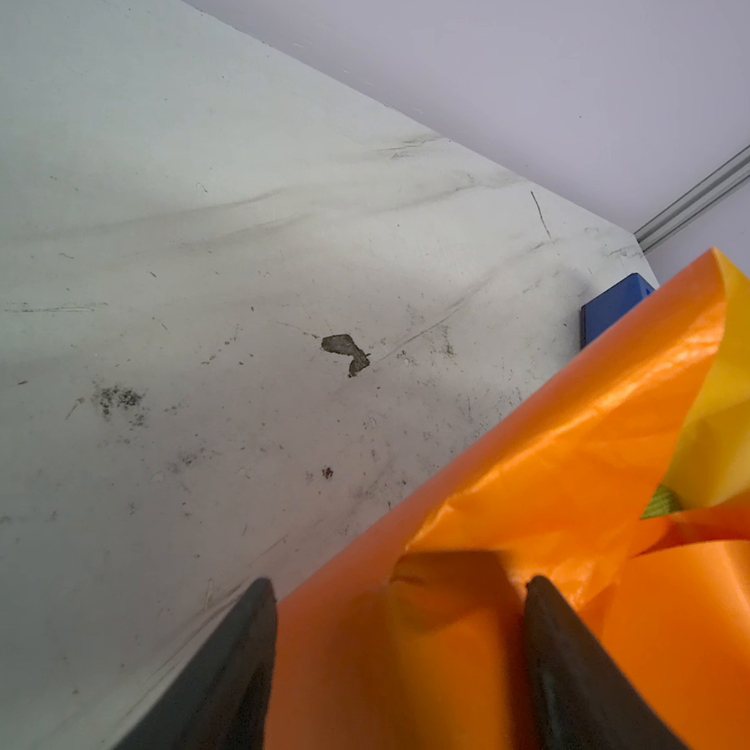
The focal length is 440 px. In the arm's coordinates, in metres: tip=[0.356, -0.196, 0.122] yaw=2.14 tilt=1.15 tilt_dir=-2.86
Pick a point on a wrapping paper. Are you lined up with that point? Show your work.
Wrapping paper: at (727, 597)
Where the gripper would land if it went straight down: (402, 604)
Error right in the image ≈ 0.080 m
Error up in the image ≈ 0.002 m
Image right, in the arm's axes = (cos(yaw), sin(yaw)) = (cos(2.14), sin(2.14)) = (-0.539, 0.842)
Image up, in the arm's axes = (-sin(yaw), cos(yaw)) = (-0.842, -0.539)
Move = error right · image right + error up · image up = 0.080 · (-0.539, 0.842) + 0.002 · (-0.842, -0.539) = (-0.045, 0.066) m
Target = tip + move = (0.356, -0.196) + (-0.045, 0.066) = (0.311, -0.130) m
Length of the move = √((-0.045)² + 0.066²) = 0.080 m
Lined up (within 0.02 m)? 0.080 ≥ 0.02, so no
